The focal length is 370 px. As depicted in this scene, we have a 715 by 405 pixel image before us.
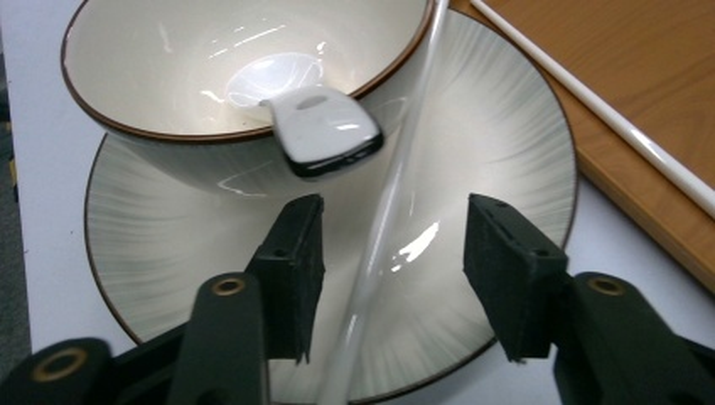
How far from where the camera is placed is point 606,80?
0.174 meters

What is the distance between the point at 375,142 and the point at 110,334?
0.140 meters

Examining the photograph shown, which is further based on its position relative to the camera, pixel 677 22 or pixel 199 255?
pixel 677 22

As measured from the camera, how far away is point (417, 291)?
131mm

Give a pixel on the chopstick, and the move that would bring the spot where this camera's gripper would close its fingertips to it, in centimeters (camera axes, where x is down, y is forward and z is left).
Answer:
(388,206), offset (-0.6, 3.6, -0.3)

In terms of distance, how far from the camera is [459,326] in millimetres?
113

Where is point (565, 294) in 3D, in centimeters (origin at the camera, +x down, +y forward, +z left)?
(1.7, 6.7, -3.9)

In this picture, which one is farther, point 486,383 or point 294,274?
point 486,383

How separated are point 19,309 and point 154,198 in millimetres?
77

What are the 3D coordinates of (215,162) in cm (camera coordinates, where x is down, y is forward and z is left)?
(-1.0, 9.4, 3.7)

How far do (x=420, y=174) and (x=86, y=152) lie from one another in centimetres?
16.9

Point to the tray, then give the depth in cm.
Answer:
(641, 76), 17.3 cm

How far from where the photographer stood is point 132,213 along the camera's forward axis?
14.3cm

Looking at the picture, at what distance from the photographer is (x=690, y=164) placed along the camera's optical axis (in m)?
0.150

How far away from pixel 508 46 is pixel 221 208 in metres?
0.139

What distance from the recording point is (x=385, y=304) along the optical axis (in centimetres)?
13.1

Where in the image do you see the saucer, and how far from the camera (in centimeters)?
(496,127), 15.5 centimeters

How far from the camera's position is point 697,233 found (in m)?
0.136

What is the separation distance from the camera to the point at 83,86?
0.104 metres

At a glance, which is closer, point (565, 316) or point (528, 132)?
point (565, 316)
